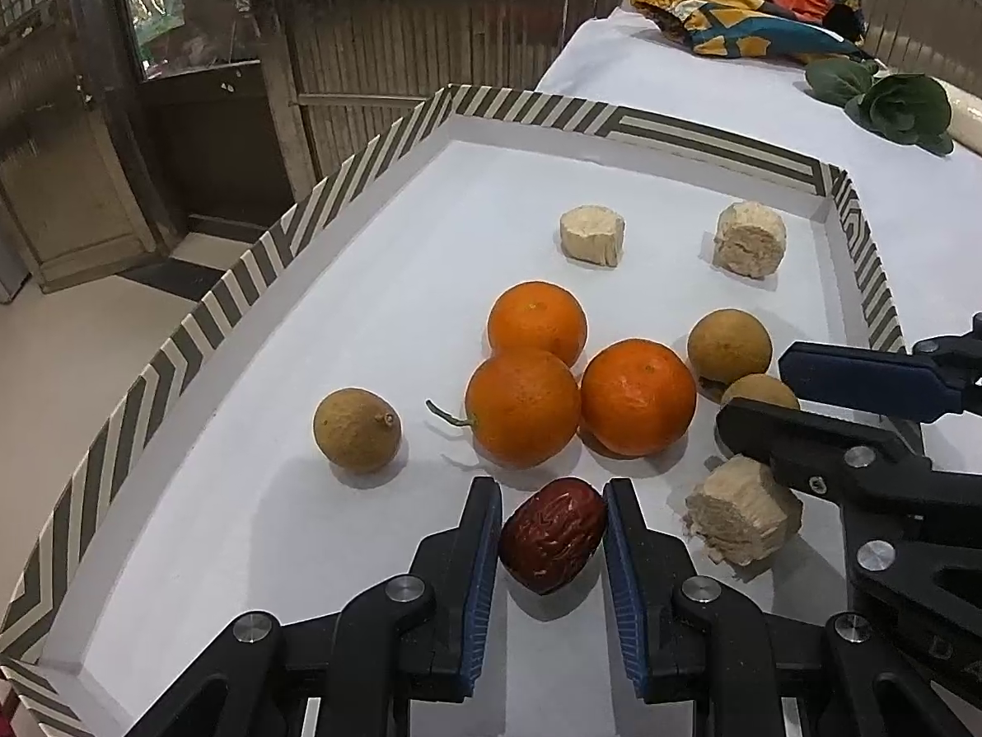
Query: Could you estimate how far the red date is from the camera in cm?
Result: 10.7 cm
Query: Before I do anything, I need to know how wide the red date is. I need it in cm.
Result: 2.8 cm
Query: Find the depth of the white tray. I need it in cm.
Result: 14.7 cm
